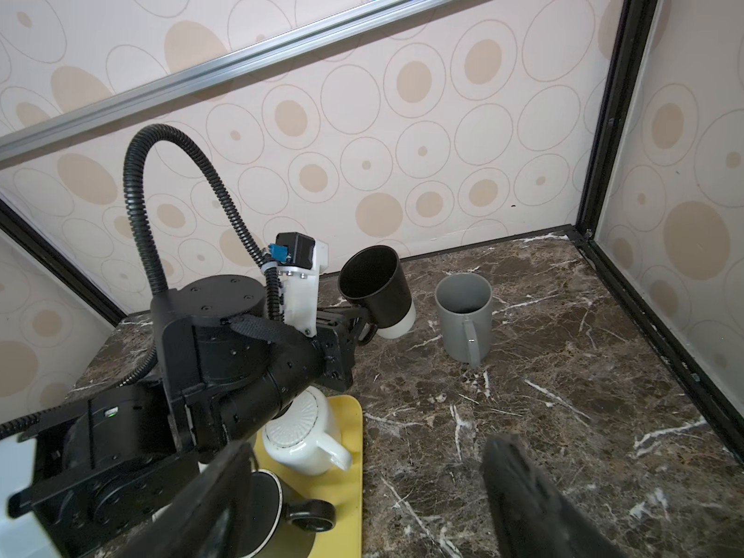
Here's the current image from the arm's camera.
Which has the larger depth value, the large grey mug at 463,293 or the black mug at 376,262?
The large grey mug.

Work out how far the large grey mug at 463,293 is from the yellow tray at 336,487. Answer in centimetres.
About 31.2 centimeters.

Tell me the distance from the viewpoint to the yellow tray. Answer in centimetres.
About 41.7 centimeters.

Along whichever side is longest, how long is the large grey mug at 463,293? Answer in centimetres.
About 12.9 centimeters.

